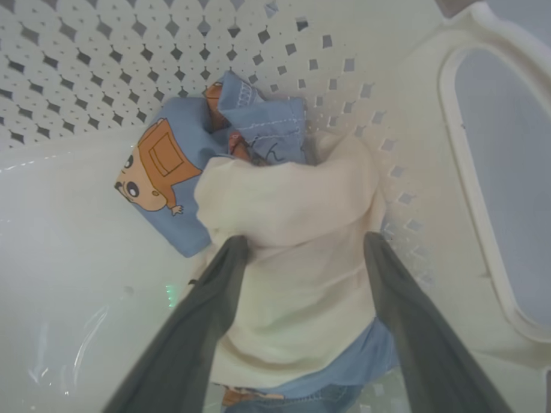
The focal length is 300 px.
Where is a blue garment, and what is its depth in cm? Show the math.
Position in the image: (270, 122)
Edge pixels: (218, 105), (303, 138)
Size in pixels = √((303 - 218)² + (138 - 105)²) = 91 px
Physical size ≈ 3.5 cm
Depth = focal length × physical size / size in pixels = 300 × 3.5 / 91 = 11.5 cm
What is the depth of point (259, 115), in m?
0.112
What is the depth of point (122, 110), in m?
0.136
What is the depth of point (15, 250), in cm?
14.5
